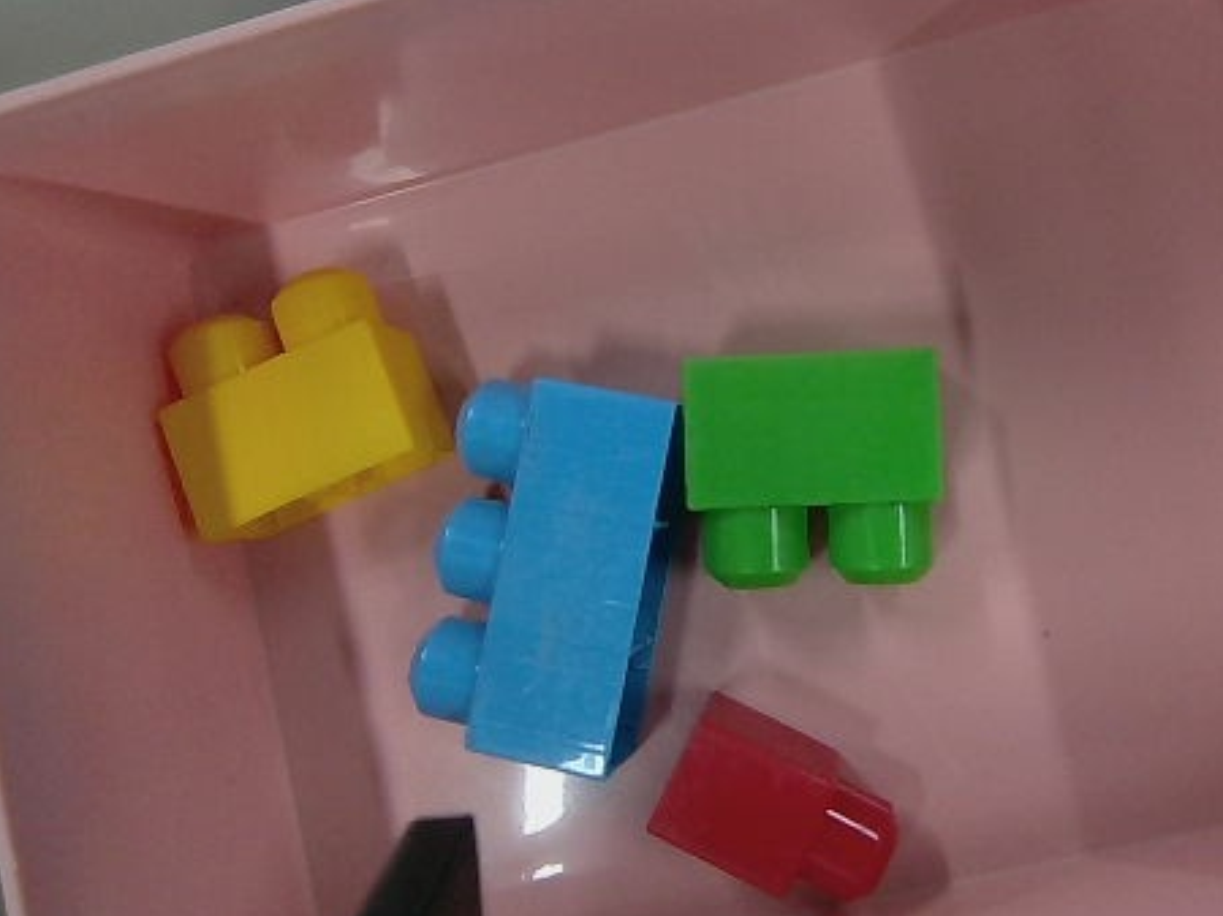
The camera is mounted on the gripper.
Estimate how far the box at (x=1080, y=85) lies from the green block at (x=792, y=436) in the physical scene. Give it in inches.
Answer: 5.0 in
